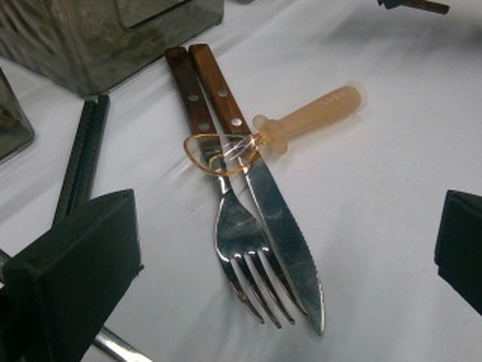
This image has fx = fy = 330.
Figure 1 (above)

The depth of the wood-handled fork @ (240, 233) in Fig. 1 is 0.151 meters.
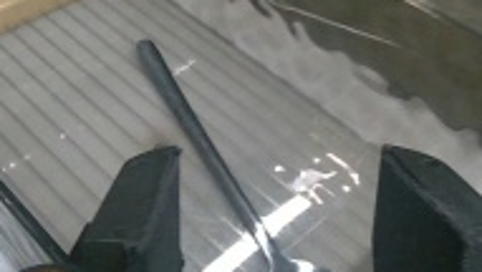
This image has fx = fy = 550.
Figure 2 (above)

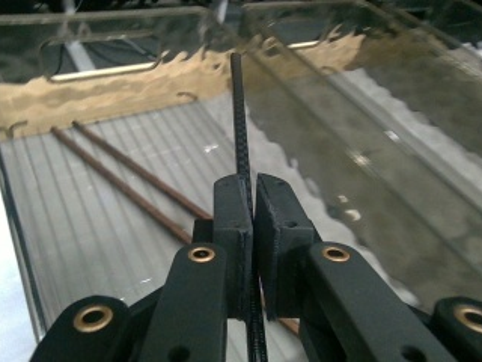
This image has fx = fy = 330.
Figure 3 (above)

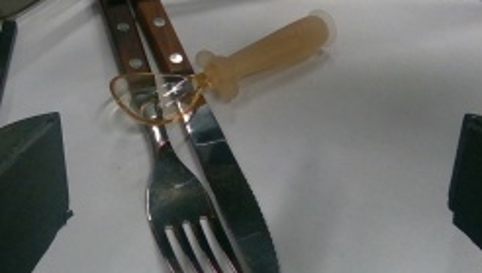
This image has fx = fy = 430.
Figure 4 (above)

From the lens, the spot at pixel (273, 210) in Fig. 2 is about 0.224 meters away.
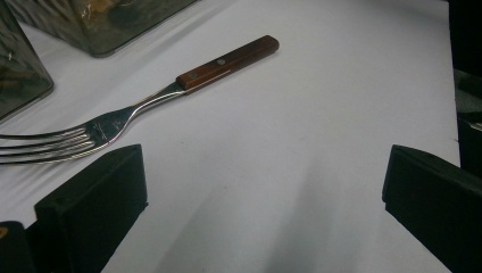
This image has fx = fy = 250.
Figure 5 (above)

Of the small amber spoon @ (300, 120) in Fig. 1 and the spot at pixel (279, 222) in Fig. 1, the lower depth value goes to the spot at pixel (279, 222) in Fig. 1.
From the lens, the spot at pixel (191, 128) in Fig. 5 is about 0.159 meters away.
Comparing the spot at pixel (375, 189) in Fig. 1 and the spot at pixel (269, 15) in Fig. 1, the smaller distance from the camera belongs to the spot at pixel (375, 189) in Fig. 1.
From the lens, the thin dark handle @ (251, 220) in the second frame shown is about 0.219 meters away.
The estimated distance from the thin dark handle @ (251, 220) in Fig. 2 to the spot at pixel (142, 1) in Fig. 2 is 0.151 meters.
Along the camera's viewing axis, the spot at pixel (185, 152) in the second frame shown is 0.239 meters out.
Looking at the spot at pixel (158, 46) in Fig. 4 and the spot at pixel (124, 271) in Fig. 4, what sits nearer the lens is the spot at pixel (124, 271) in Fig. 4.
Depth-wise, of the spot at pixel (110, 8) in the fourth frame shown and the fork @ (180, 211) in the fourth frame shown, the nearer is the fork @ (180, 211) in the fourth frame shown.
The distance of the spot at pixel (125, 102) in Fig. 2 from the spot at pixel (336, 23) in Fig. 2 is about 0.102 meters.
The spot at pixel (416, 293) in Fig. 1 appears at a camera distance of 0.140 meters.
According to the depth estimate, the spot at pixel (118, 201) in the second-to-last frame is 0.157 meters from the camera.
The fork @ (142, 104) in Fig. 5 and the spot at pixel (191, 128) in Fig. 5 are 0.037 meters apart.
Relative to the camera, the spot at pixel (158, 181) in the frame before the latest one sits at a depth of 0.161 meters.
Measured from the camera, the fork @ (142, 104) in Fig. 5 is 0.164 meters away.
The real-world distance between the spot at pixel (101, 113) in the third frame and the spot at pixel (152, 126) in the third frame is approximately 0.041 meters.
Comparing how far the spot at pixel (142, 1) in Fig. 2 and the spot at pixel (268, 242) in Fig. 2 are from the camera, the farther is the spot at pixel (142, 1) in Fig. 2.
